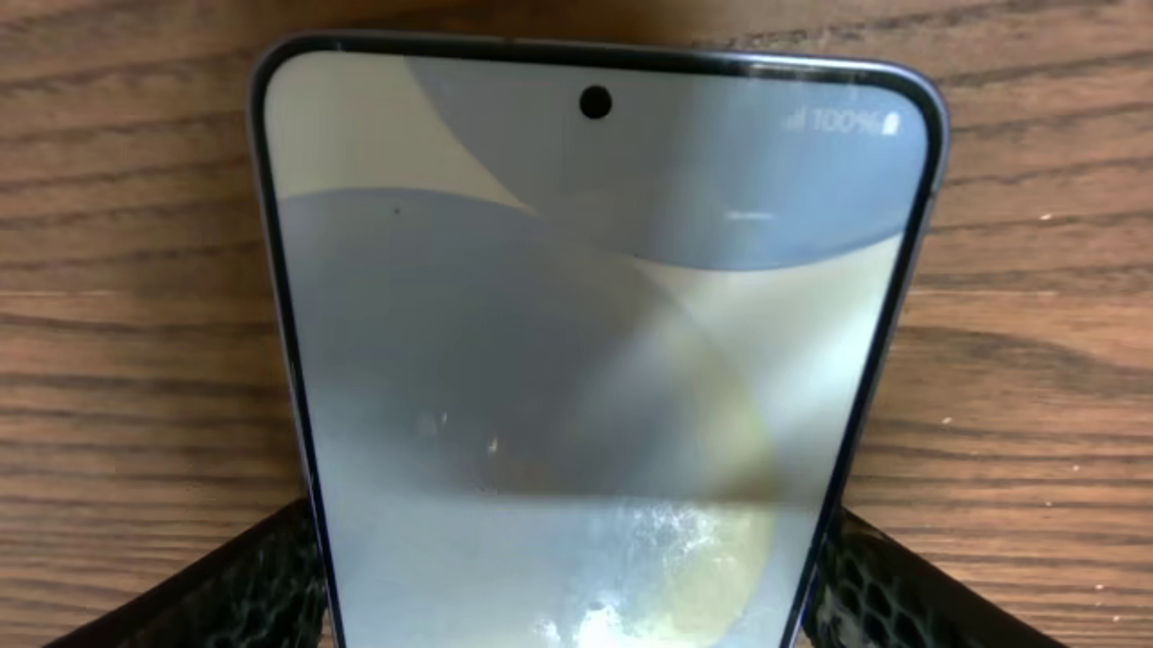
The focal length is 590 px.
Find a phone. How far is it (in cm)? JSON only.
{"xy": [595, 227], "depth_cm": 6.4}
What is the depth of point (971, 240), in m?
0.075
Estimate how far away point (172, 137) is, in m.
0.072
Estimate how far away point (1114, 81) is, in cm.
6.7
